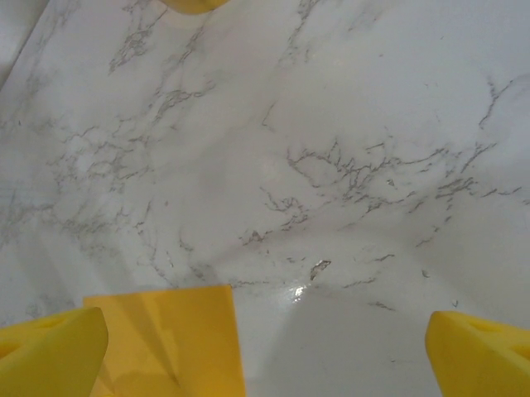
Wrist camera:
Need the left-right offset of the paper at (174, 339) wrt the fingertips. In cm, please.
Left 6.5 centimeters
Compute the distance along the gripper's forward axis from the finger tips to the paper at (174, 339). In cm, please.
Around 9.6 centimeters
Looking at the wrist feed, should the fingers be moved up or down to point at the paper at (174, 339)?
Down
